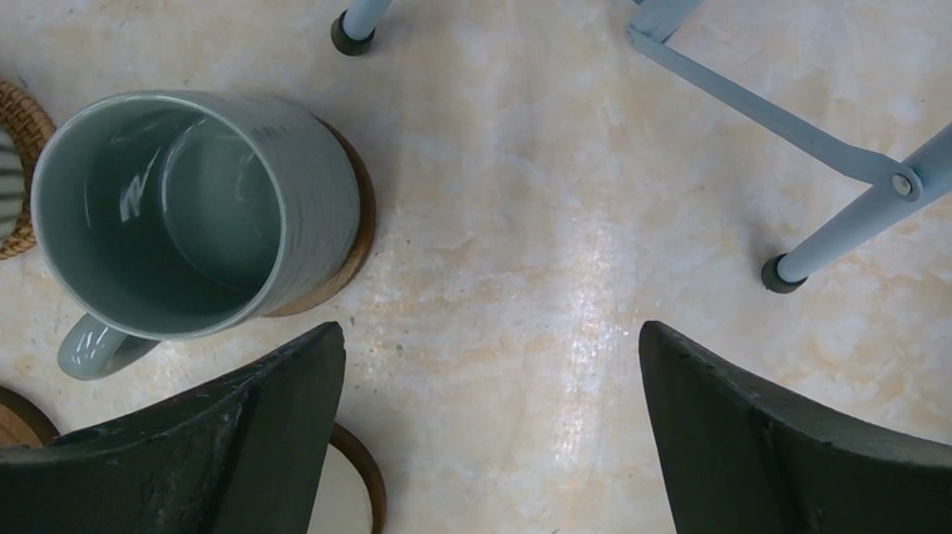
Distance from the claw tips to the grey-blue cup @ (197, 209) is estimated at 0.197 metres.
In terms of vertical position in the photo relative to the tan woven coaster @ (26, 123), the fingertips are further down.
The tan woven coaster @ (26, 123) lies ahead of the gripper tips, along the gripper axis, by 0.149 metres.
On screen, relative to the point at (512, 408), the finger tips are higher.
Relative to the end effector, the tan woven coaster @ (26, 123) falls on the left.
